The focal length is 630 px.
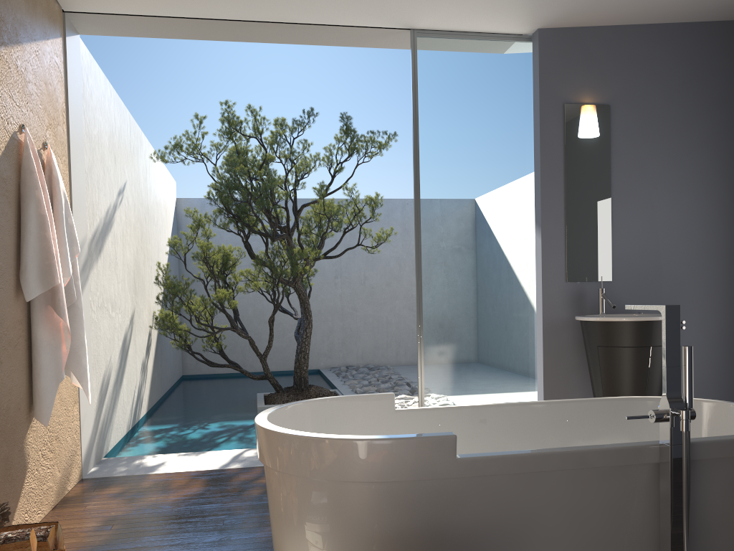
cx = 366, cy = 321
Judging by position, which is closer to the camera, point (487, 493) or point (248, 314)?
point (487, 493)

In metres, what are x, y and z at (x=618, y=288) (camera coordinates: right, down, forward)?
(1.84, -0.24, 4.65)

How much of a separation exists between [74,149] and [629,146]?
3.87 m

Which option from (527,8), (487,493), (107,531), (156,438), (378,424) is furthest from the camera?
(156,438)

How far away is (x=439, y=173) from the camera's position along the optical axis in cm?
450

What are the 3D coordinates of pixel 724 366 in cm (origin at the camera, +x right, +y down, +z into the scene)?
(272, 34, 482)

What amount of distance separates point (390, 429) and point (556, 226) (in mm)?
2469

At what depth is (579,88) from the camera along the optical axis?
4.54m

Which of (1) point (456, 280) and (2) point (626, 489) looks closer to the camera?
(2) point (626, 489)

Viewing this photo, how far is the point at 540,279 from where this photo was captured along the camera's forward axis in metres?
4.57

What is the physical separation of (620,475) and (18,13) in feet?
11.6

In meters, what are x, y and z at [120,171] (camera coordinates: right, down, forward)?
(-2.20, -1.35, 5.67)

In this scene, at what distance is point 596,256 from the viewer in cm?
460

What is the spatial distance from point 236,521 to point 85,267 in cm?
218

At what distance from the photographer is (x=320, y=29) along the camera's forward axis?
4.38 metres

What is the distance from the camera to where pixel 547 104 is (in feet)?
14.8

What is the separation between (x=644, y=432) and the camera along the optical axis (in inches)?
116

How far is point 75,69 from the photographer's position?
13.9ft

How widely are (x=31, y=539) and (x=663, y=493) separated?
6.69 ft

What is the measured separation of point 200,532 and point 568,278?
301cm

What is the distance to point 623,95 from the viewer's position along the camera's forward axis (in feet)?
15.1

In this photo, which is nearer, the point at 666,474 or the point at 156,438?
the point at 666,474

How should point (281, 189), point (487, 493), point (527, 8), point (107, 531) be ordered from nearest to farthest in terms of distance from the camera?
point (487, 493)
point (107, 531)
point (527, 8)
point (281, 189)
